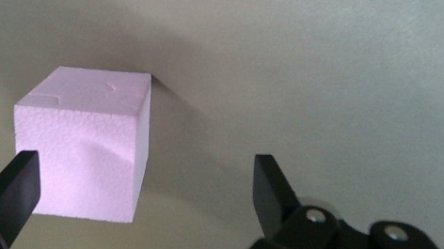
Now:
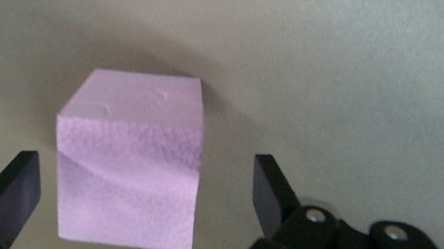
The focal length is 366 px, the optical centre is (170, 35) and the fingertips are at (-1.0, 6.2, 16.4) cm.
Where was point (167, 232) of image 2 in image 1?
[111, 205]
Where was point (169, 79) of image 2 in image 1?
[123, 74]
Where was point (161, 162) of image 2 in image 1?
[102, 143]
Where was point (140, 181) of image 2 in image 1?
[85, 160]
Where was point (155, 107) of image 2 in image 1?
[101, 98]
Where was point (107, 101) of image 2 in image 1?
[61, 93]
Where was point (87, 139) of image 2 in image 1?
[39, 124]
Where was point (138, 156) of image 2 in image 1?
[83, 139]
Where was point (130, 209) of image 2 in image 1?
[77, 184]
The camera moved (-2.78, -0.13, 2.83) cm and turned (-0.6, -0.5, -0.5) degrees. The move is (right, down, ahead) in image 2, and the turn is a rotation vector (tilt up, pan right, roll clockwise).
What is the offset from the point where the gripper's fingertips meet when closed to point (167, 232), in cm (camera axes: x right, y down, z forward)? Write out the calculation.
Match in image 1: (111, 205)
Lens distortion: small
With the camera's turn undone = (111, 205) rotated by (0.6, 0.5, 0.5) degrees = (113, 200)
Shift in x = 113 - 167 = -54 px
Pixels from centre = 113 - 170 = -57 px
Depth = (focal length × move right - pixels from centre × move ahead) / shift = (366 × (-2.78) - (-57) × 2.83) / (-54) = (-1017.48 - (-161.31)) / (-54) = -856.17 / (-54) = 15.9 cm
Right of the camera = (x - centre x) × depth / focal length = (167 - 170) × 15.9 / 366 = -0.1 cm
Down from the camera = (y - centre y) × depth / focal length = (232 - 35) × 15.9 / 366 = 8.6 cm
From the fingertips = (right, down, depth) - fingertips = (-0.1, 8.6, 15.9) - (-1.0, 6.2, 16.4) = (0.9, 2.4, -0.5) cm
Would closing now pinch that exact spot? no
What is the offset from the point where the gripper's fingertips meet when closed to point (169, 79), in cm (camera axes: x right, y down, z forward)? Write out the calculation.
Match in image 1: (123, 74)
Lens distortion: small
With the camera's turn undone = (123, 74) rotated by (0.6, 0.5, 0.5) degrees = (126, 70)
Shift in x = 126 - 169 = -43 px
Pixels from centre = 126 - 170 = -44 px
Depth = (focal length × move right - pixels from centre × move ahead) / shift = (366 × (-2.78) - (-44) × 2.83) / (-43) = (-1017.48 - (-124.52)) / (-43) = -892.96 / (-43) = 20.8 cm
Right of the camera = (x - centre x) × depth / focal length = (169 - 170) × 20.8 / 366 = -0.1 cm
Down from the camera = (y - centre y) × depth / focal length = (79 - 35) × 20.8 / 366 = 2.5 cm
From the fingertips = (right, down, depth) - fingertips = (-0.1, 2.5, 20.8) - (-1.0, 6.2, 16.4) = (0.9, -3.7, 4.4) cm
Would closing now pinch that exact spot? no
